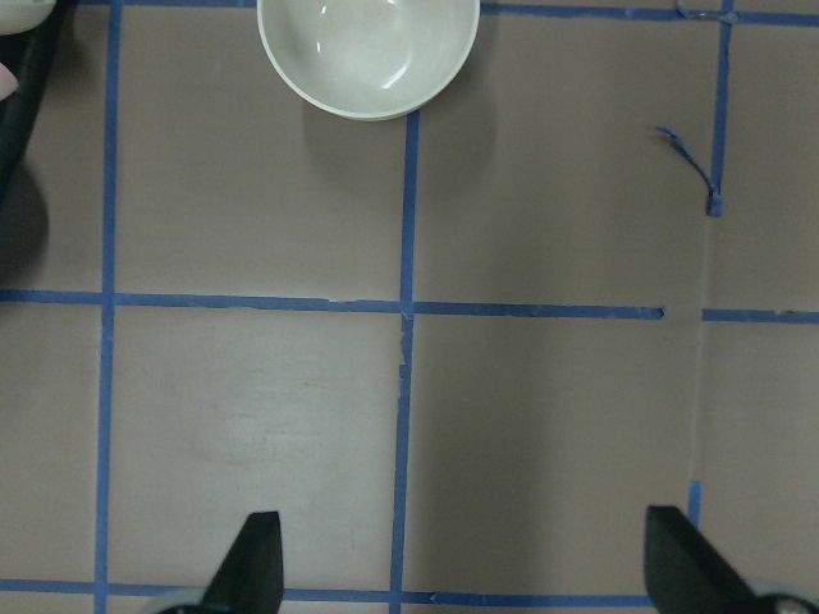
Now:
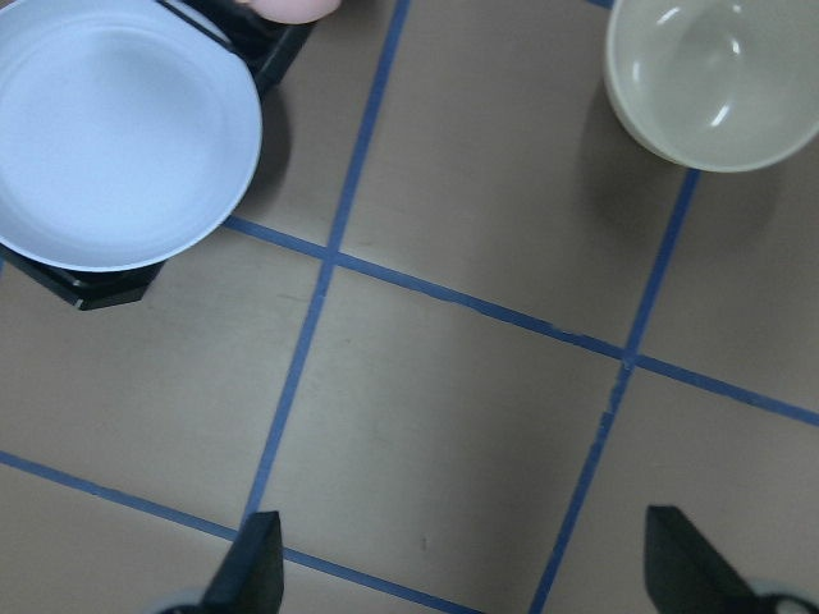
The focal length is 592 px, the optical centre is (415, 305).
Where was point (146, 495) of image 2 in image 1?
out of view
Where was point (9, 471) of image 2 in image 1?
out of view
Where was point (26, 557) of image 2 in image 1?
out of view
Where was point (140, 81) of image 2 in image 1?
out of view
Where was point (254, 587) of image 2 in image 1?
on the gripper
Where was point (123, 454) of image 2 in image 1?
out of view
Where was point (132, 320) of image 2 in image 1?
out of view
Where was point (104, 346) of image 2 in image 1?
out of view
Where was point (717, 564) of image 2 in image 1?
on the gripper
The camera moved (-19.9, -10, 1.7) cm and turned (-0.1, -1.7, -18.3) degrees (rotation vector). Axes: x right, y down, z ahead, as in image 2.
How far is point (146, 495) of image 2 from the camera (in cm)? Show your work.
In image 1: out of view, so can't triangulate
Depth by eye: about 47.2 cm
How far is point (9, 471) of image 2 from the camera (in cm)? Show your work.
In image 1: out of view, so can't triangulate
Depth by eye: about 47.0 cm
